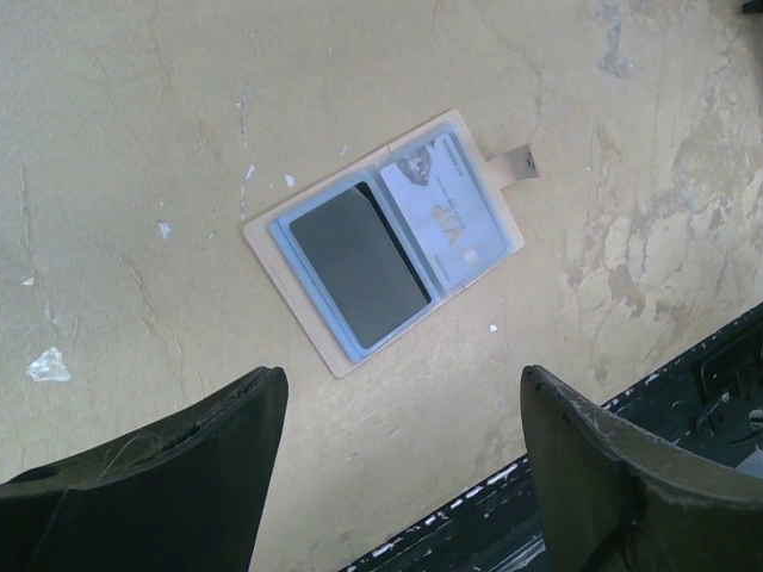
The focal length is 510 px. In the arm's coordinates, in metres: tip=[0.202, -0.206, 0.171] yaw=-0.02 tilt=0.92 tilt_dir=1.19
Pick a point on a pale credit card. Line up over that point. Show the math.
Pale credit card: at (429, 181)
Going straight down, the gripper lands at: (294, 336)
Gap right in the picture ≈ 0.080 m
Gap up in the picture ≈ 0.096 m
Picture right, in the arm's axes = (cos(yaw), sin(yaw)) = (cos(-0.02), sin(-0.02)) = (1.000, -0.020)
Picture up, in the arm's axes = (-sin(yaw), cos(yaw)) = (0.020, 1.000)
Move = gap right × picture right + gap up × picture up = 0.080 × (1.000, -0.020) + 0.096 × (0.020, 1.000) = (0.082, 0.094) m
Goal = tip + move = (0.202, -0.206) + (0.082, 0.094) = (0.284, -0.112) m
Length of the move = √(0.082² + 0.094²) = 0.125 m
Lined up before moving (within 0.02 m)? 0.125 ≥ 0.02, so no
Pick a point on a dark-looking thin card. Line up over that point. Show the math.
Dark-looking thin card: at (345, 237)
Going straight down, the gripper lands at: (294, 336)
Gap right in the picture ≈ 0.026 m
Gap up in the picture ≈ 0.058 m
Picture right, in the arm's axes = (cos(yaw), sin(yaw)) = (cos(-0.02), sin(-0.02)) = (1.000, -0.020)
Picture up, in the arm's axes = (-sin(yaw), cos(yaw)) = (0.020, 1.000)
Move = gap right × picture right + gap up × picture up = 0.026 × (1.000, -0.020) + 0.058 × (0.020, 1.000) = (0.027, 0.057) m
Goal = tip + move = (0.202, -0.206) + (0.027, 0.057) = (0.229, -0.149) m
Length of the move = √(0.027² + 0.057²) = 0.063 m
Lined up before moving (within 0.02 m)? 0.063 ≥ 0.02, so no
